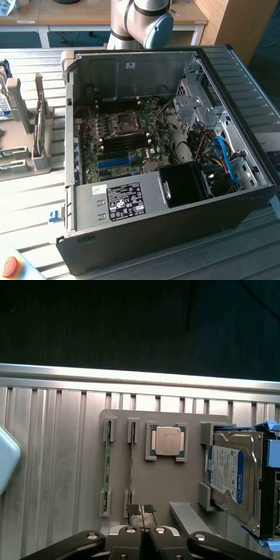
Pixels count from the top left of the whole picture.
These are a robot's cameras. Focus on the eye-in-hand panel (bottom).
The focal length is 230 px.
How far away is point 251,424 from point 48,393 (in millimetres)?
336

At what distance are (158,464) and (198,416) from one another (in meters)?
0.099

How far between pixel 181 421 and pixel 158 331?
1005 millimetres

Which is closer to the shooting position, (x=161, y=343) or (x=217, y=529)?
(x=217, y=529)

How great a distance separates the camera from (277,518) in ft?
0.727

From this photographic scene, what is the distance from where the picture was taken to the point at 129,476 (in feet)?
1.173

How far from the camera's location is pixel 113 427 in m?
0.339

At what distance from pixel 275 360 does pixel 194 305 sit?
53.6cm

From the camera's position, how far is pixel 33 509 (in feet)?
1.159

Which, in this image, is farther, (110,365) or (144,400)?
(110,365)

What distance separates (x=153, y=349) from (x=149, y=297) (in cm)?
29.6

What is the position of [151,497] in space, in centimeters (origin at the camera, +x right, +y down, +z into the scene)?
(1.9, 12.2, 35.9)

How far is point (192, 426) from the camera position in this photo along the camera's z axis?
0.370 meters

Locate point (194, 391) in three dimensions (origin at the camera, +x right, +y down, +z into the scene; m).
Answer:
(0.089, -0.046, 0.381)

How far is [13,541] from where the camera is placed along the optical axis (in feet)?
1.145

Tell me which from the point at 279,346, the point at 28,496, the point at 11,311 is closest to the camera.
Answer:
the point at 28,496

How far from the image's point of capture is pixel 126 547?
0.091 m

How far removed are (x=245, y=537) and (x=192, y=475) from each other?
13.8 centimetres

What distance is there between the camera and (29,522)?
352 mm

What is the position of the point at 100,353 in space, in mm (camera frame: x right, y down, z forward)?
(-210, -355, 1215)

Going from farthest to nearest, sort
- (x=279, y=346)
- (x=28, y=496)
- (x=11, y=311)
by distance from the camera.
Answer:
(x=279, y=346)
(x=11, y=311)
(x=28, y=496)

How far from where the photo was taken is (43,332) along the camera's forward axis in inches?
47.12
